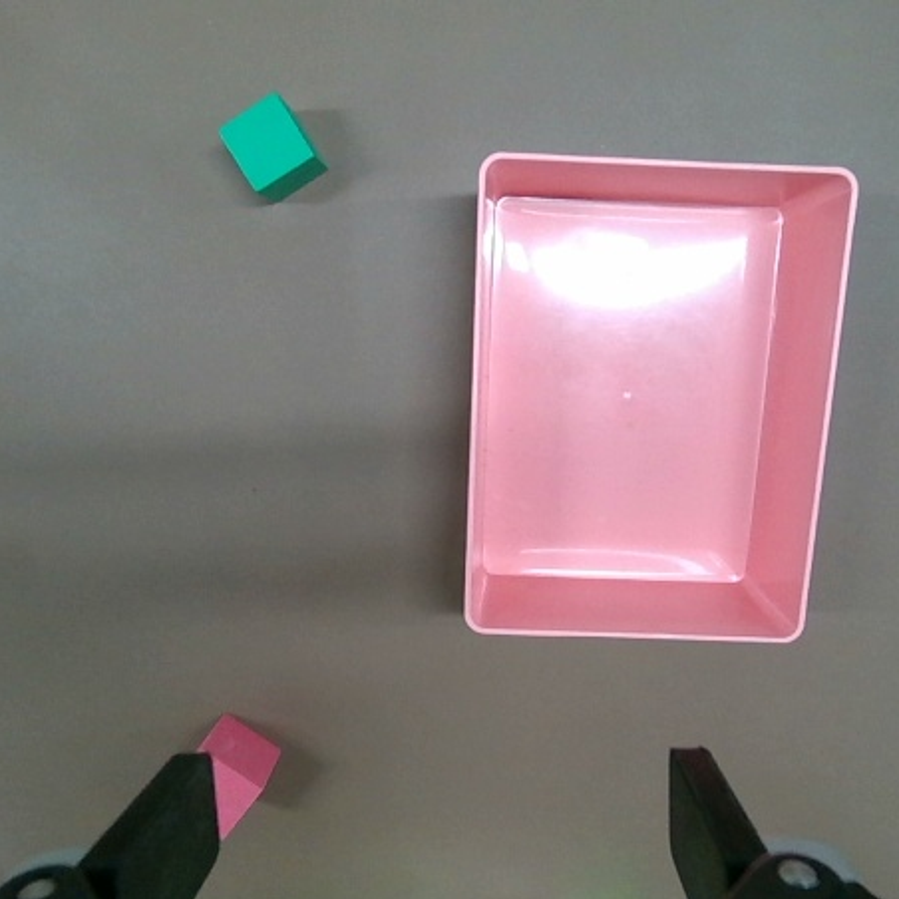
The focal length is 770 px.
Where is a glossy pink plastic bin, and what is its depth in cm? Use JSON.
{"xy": [659, 299], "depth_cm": 58.8}
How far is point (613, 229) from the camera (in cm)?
57.7
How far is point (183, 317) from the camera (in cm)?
59.6
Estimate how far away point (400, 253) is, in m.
0.585
